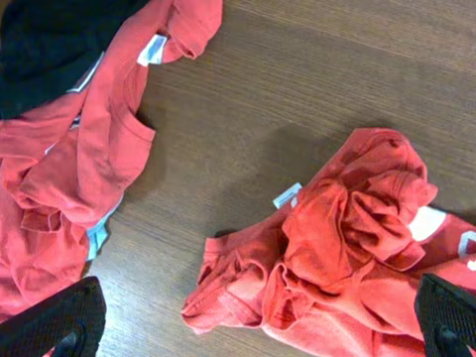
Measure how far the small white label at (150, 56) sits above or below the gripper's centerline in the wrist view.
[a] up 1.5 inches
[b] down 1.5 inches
[a] up 1.5 inches
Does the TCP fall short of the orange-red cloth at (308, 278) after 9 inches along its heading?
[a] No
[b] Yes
[a] No
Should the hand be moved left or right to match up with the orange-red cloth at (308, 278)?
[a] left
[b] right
[b] right
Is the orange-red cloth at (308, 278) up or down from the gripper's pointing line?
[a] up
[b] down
[b] down
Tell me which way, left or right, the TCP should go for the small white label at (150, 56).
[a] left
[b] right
[a] left
